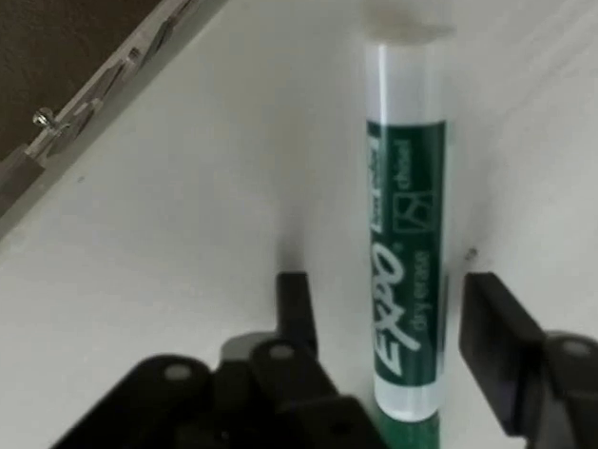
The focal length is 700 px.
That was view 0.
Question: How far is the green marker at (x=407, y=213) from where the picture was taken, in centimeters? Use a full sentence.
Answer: From the look of it, the green marker at (x=407, y=213) is 14.9 centimeters from the camera.

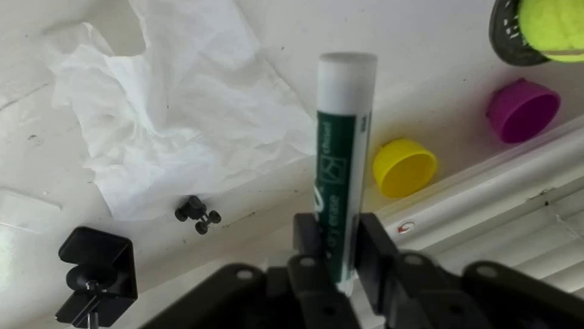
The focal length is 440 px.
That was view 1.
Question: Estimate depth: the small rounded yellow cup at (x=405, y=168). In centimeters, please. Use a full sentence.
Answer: The distance between the camera and the small rounded yellow cup at (x=405, y=168) comes out to 44.6 centimeters.

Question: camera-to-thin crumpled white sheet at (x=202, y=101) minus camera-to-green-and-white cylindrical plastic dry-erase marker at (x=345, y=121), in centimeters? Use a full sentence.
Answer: Subtracting the depth of the green-and-white cylindrical plastic dry-erase marker at (x=345, y=121) from that of the thin crumpled white sheet at (x=202, y=101) gives 19.9 centimeters.

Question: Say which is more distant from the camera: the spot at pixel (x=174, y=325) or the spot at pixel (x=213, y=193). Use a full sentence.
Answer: Between the spot at pixel (x=174, y=325) and the spot at pixel (x=213, y=193), the greater distance from the camera belongs to the spot at pixel (x=213, y=193).

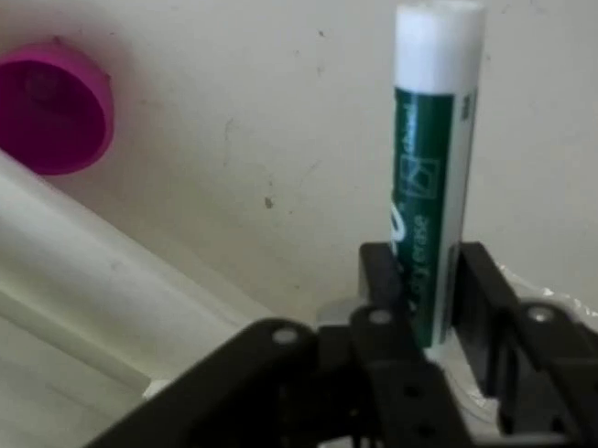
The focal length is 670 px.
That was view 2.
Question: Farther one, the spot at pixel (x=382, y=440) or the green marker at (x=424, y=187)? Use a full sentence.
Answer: For the spot at pixel (x=382, y=440) versus the green marker at (x=424, y=187), the deeper object is the green marker at (x=424, y=187).

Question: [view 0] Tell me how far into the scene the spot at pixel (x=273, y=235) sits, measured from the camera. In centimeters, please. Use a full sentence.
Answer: The distance between the camera and the spot at pixel (x=273, y=235) comes out to 16.6 centimeters.

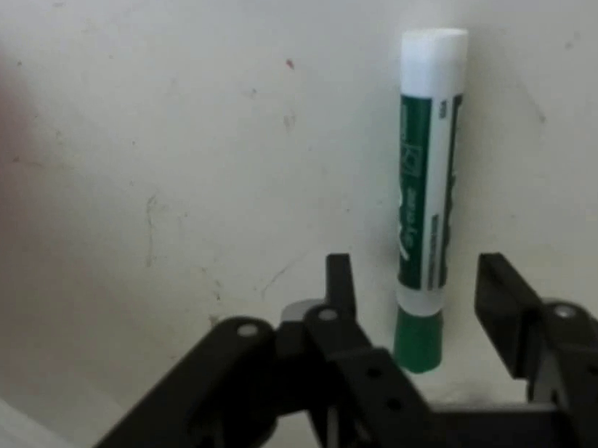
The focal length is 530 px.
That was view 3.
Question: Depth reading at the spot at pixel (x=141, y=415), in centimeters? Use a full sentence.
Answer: The spot at pixel (x=141, y=415) has a depth from the camera of 9.4 centimeters.

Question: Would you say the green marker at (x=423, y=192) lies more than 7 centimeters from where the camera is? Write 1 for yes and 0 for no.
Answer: 1

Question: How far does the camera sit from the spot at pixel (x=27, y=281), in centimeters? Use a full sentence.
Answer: Along the camera's viewing axis, the spot at pixel (x=27, y=281) is 19.3 centimeters out.

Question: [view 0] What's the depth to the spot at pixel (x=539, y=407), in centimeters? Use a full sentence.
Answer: The camera sees the spot at pixel (x=539, y=407) at a depth of 12.4 centimeters.

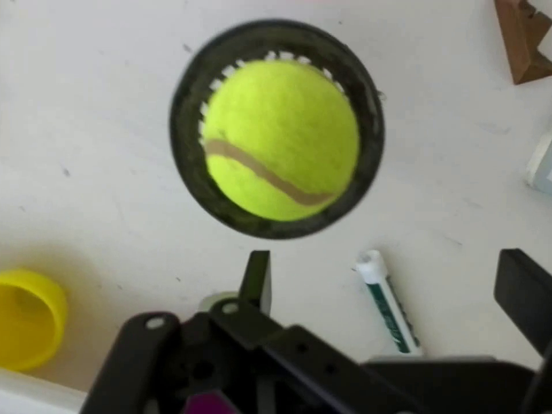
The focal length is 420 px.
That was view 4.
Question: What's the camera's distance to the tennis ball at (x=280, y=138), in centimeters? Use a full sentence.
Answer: The tennis ball at (x=280, y=138) appears at a camera distance of 14.7 centimeters.

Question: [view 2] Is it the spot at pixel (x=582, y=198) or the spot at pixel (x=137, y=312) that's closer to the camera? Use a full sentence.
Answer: Comparing how far the spot at pixel (x=582, y=198) and the spot at pixel (x=137, y=312) are from the camera, the nearer is the spot at pixel (x=137, y=312).

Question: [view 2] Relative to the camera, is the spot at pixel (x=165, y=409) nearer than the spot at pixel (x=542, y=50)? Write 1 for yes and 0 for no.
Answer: 1

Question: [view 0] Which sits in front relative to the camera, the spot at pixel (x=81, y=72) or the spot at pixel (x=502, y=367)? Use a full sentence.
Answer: Looking at the spot at pixel (x=81, y=72) and the spot at pixel (x=502, y=367), the camera sits closer to the spot at pixel (x=502, y=367).

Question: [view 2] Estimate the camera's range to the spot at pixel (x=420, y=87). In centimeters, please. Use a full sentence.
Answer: Relative to the camera, the spot at pixel (x=420, y=87) sits at a depth of 13.6 centimeters.

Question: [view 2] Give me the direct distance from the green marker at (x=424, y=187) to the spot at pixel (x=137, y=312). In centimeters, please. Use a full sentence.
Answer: The direct distance between the green marker at (x=424, y=187) and the spot at pixel (x=137, y=312) works out to 19.8 centimeters.

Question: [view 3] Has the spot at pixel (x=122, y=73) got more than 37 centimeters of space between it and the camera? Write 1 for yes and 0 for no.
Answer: 0

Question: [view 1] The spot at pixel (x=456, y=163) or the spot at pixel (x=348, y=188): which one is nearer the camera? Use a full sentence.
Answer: Out of the spot at pixel (x=456, y=163) and the spot at pixel (x=348, y=188), closest to the camera is the spot at pixel (x=348, y=188).

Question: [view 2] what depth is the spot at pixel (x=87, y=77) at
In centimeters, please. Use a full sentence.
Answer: Seen from the camera, the spot at pixel (x=87, y=77) lies at a depth of 27.8 centimeters.

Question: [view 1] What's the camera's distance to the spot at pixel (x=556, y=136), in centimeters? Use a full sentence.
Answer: The distance between the camera and the spot at pixel (x=556, y=136) comes out to 42.3 centimeters.

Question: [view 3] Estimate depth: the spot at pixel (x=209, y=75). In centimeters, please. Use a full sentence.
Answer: The estimated depth of the spot at pixel (x=209, y=75) from the camera is 16.1 centimeters.

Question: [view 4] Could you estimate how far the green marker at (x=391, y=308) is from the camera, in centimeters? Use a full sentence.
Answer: Measured from the camera, the green marker at (x=391, y=308) is 30.7 centimeters away.

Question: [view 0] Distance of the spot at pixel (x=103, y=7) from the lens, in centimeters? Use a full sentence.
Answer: The z-distance from the camera to the spot at pixel (x=103, y=7) is 118.3 centimeters.

